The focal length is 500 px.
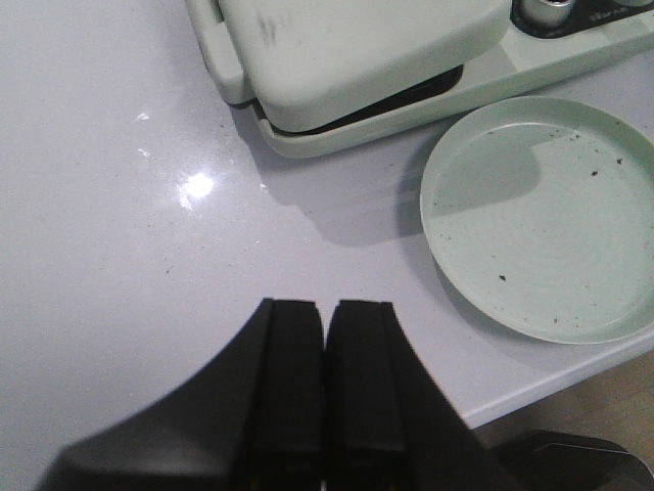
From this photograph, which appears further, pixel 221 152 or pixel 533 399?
pixel 221 152

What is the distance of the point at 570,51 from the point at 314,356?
0.342 metres

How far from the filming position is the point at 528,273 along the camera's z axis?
345 millimetres

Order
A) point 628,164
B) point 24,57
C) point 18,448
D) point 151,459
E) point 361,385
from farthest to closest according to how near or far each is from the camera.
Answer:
point 24,57 → point 628,164 → point 18,448 → point 361,385 → point 151,459

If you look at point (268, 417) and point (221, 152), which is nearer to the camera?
point (268, 417)

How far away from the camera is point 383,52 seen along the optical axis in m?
0.292

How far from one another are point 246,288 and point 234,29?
171 mm

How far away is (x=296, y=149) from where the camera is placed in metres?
0.337

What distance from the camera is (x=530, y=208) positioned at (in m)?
0.364

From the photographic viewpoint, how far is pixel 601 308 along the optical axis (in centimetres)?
33.5

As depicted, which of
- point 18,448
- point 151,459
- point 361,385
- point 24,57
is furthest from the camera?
point 24,57

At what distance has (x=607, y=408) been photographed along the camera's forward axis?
1.032m

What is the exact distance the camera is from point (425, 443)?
7.1cm

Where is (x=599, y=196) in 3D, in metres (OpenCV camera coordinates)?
(0.197, -0.019, 0.366)

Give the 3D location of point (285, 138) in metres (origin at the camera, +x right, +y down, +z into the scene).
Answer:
(-0.028, -0.055, 0.327)

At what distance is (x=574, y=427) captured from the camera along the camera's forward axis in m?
1.020

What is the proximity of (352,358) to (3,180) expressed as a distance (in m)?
0.393

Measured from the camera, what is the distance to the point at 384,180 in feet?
1.250

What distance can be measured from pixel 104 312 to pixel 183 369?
2.74 inches

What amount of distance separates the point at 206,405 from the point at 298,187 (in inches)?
12.25

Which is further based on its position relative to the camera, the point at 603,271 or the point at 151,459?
the point at 603,271

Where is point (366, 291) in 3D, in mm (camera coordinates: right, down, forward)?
(27, 47, 348)
